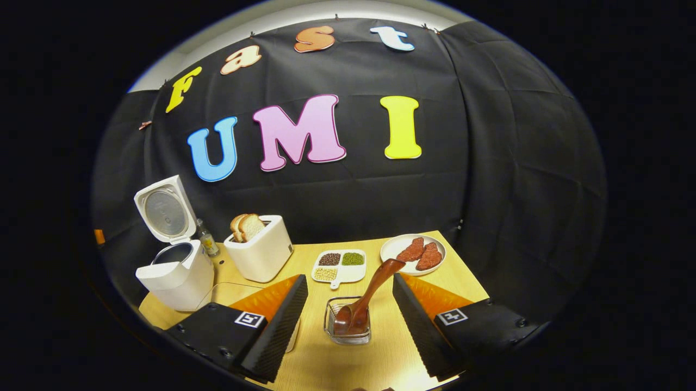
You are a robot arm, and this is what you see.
- point [470, 112] camera range (centimeters): 56.5
- which nearer the small bottle @ [205, 239] vs the brown wooden spoon @ [370, 290]: brown wooden spoon
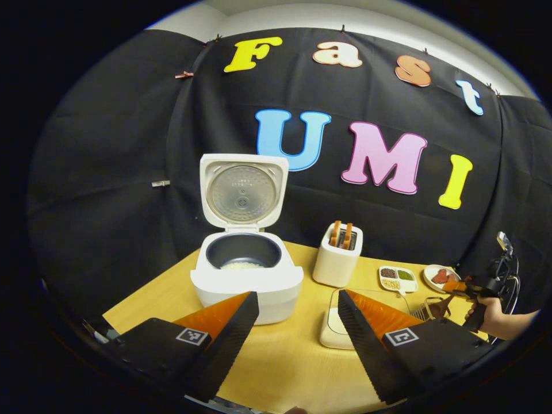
- the lid-up rice cooker @ [246, 270] camera range (centimeters): 32.6
- which nearer point [256, 109] vs point [265, 313]: point [265, 313]
